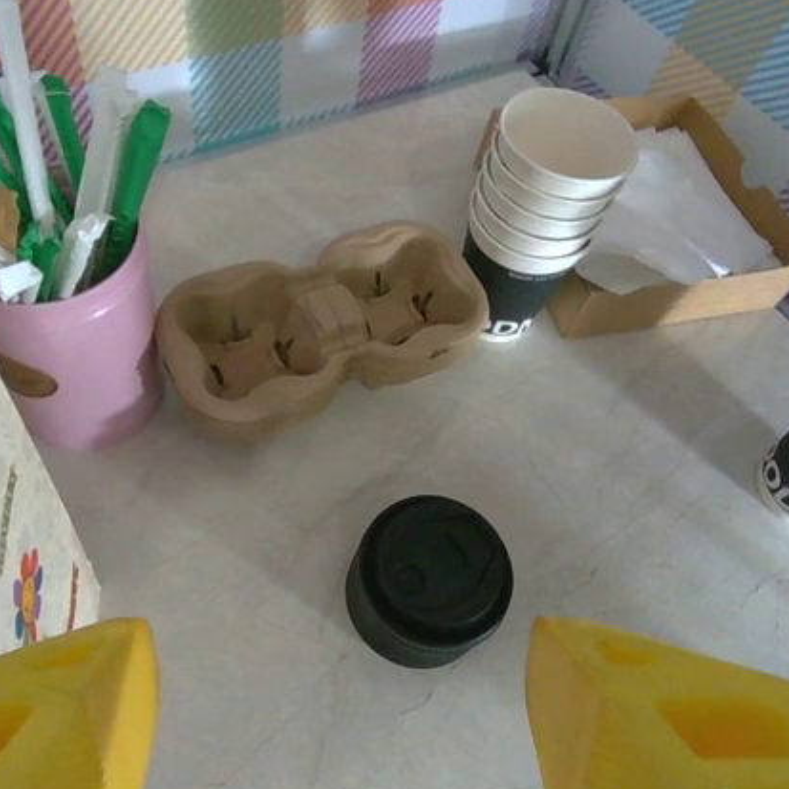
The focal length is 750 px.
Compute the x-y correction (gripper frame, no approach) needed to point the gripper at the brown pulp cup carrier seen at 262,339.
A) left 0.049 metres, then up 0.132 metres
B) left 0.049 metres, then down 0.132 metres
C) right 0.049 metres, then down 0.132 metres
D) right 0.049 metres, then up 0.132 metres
B
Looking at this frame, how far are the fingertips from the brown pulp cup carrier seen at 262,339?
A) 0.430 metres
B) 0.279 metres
A
